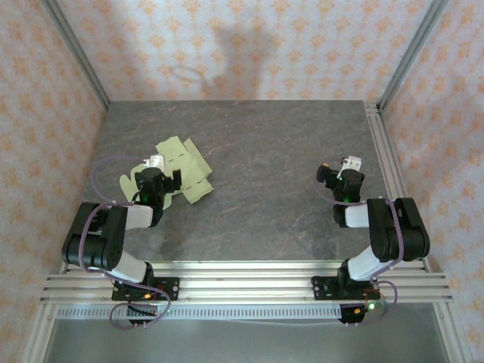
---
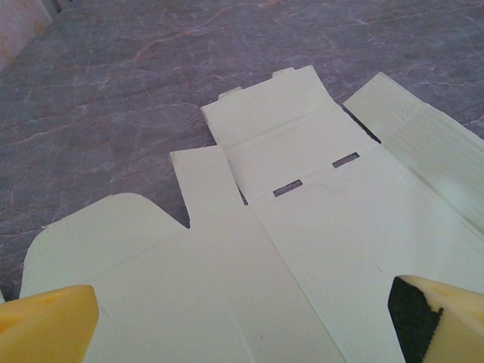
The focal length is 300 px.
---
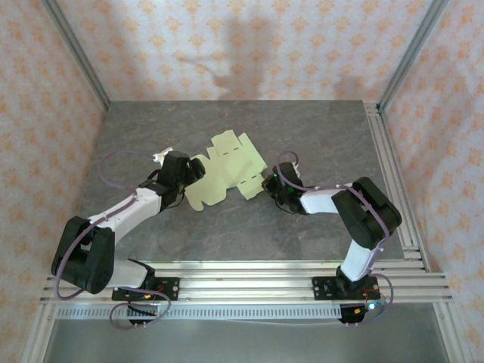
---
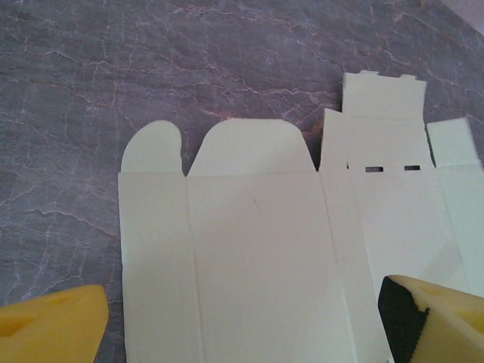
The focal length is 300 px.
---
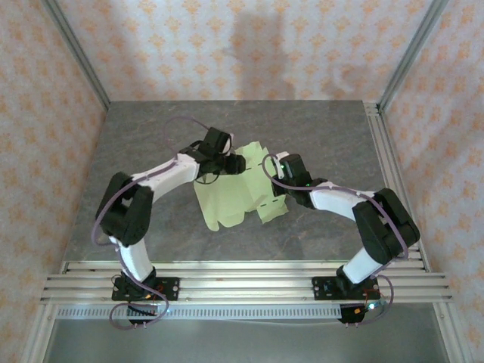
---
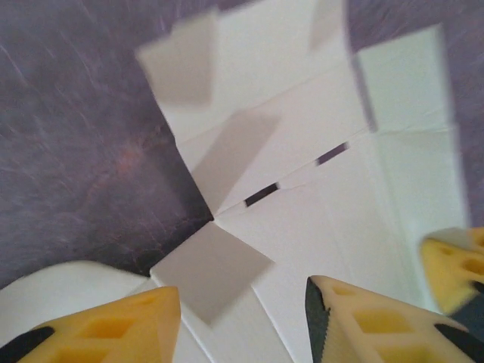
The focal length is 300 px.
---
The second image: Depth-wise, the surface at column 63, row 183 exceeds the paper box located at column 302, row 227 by 3.7 centimeters.
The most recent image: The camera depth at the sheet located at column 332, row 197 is 16.7 centimeters.
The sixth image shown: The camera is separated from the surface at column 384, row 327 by 7.1 centimeters.
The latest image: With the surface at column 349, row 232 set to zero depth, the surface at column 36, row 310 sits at -4.0 centimeters.
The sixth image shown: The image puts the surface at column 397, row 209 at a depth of 18.4 centimeters.
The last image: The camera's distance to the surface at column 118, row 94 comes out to 16.2 centimeters.
